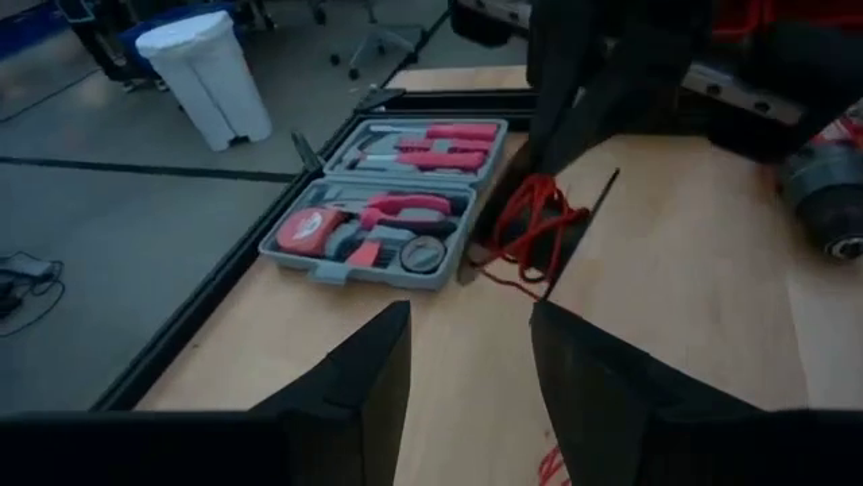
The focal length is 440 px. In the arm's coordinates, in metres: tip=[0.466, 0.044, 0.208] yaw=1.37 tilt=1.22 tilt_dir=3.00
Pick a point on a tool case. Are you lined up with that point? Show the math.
Tool case: at (375, 223)
Going straight down, the gripper lands: below the picture
Gap right in the picture: about -0.100 m
Gap up in the picture: about 0.279 m
Picture right, in the arm's axes = (cos(yaw), sin(yaw)) = (cos(1.37), sin(1.37)) = (0.199, 0.980)
Picture up, in the arm's axes = (-sin(yaw), cos(yaw)) = (-0.980, 0.199)
Move = gap right * picture right + gap up * picture up = -0.100 * (0.199, 0.980) + 0.279 * (-0.980, 0.199) = (-0.293, -0.042) m
Target = tip + move = (0.466, 0.044) + (-0.293, -0.042) = (0.173, 0.002) m
Distance to move = sqrt((-0.293)^2 + (-0.042)^2) = 0.296 m
Lined up (within 0.02 m)? 0.296 >= 0.02, so no
